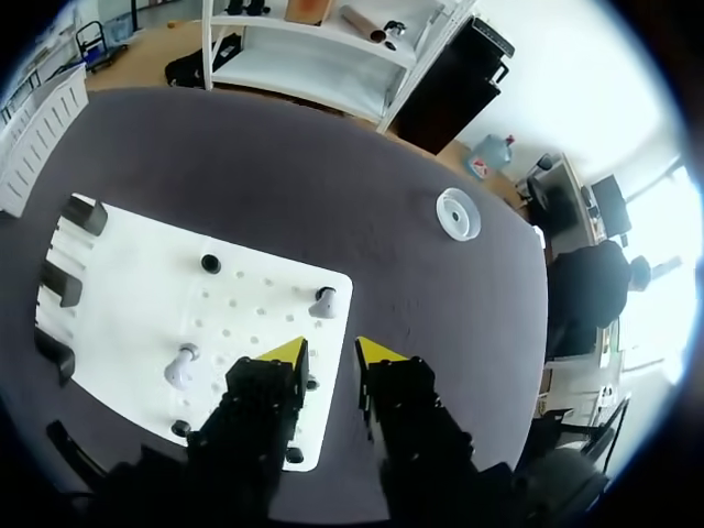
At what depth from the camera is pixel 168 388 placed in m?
0.107

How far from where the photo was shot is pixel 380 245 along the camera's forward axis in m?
0.195

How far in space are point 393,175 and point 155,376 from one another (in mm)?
274

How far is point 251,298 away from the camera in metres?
0.146

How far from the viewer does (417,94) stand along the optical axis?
117.3 centimetres

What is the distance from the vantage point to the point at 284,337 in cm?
14.6

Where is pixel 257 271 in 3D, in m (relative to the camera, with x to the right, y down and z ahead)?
(-0.055, 0.010, 0.153)

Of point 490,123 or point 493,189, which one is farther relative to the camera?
point 493,189

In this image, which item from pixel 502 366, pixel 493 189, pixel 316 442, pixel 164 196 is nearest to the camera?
pixel 316 442

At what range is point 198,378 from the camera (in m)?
0.118

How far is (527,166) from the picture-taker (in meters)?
1.526

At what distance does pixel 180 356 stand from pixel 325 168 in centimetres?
18.7

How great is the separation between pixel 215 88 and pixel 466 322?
5.503ft

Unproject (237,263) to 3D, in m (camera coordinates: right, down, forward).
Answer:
(-0.069, 0.005, 0.150)

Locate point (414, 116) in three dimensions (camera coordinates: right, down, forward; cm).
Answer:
(47.0, -87.1, 119.7)

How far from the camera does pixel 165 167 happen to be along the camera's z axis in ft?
0.506

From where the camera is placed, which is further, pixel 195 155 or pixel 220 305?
pixel 195 155

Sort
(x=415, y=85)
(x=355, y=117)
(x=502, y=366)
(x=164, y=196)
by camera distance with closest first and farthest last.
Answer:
1. (x=164, y=196)
2. (x=502, y=366)
3. (x=415, y=85)
4. (x=355, y=117)

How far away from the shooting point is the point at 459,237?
0.745 ft

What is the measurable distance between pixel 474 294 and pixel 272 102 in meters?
0.304

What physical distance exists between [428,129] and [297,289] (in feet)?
4.938

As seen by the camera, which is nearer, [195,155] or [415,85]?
[195,155]

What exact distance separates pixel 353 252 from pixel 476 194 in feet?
0.702
